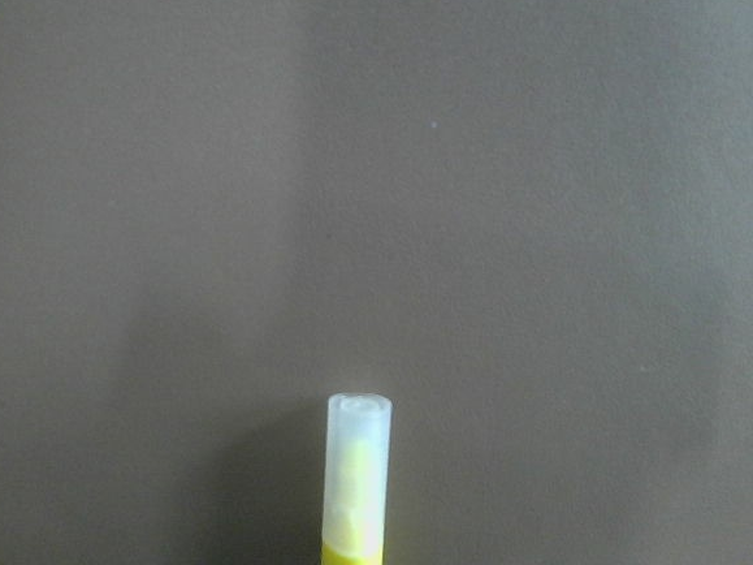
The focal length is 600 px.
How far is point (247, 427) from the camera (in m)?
0.15
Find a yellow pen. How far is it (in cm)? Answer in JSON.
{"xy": [358, 415], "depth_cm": 14.8}
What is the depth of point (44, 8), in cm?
14.4
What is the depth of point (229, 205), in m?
0.15
